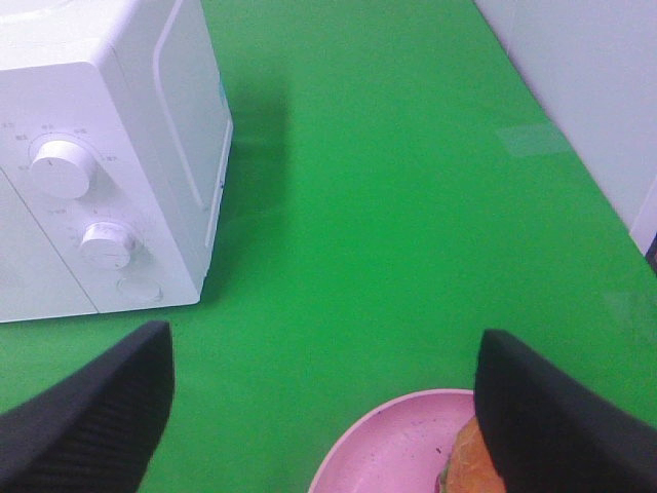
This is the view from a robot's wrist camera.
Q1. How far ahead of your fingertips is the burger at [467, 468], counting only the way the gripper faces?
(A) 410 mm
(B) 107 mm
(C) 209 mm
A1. B

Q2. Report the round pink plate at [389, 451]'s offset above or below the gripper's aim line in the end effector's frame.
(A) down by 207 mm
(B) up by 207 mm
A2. A

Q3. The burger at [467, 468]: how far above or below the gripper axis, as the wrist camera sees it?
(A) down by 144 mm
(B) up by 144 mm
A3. A

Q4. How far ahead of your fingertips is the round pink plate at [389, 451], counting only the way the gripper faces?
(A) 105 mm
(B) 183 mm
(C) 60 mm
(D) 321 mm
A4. B

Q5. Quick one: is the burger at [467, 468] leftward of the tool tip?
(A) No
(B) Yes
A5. A

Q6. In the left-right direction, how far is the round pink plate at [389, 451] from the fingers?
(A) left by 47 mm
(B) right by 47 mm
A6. B

